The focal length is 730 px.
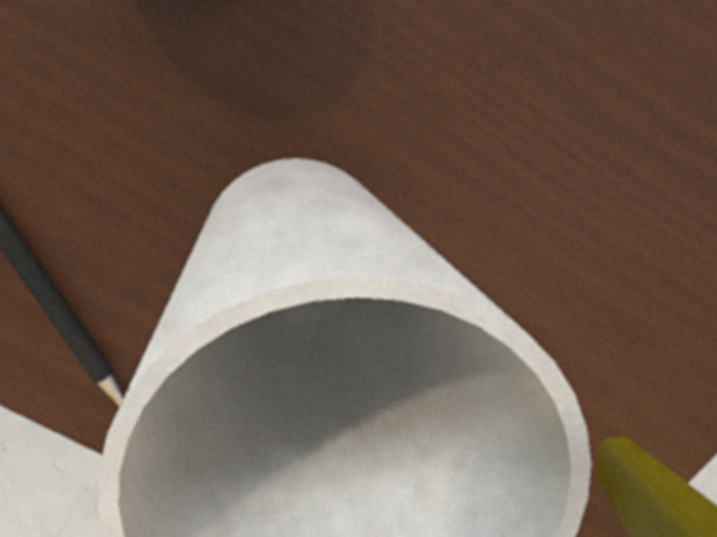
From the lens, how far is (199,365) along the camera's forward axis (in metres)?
0.170

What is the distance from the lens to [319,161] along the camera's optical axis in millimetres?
204

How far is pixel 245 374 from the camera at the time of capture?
18.8 cm

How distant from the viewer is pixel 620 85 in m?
0.209

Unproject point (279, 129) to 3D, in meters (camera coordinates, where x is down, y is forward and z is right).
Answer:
(-0.038, 0.199, -0.022)

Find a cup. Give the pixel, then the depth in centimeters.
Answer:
(337,442), 17.4 centimeters

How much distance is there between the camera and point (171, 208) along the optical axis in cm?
20.2

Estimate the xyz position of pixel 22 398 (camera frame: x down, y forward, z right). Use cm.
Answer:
(4.1, 21.8, -10.4)

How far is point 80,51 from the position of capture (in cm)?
18.2

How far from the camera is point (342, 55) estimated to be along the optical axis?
194 mm

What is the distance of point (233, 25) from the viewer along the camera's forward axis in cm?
18.6
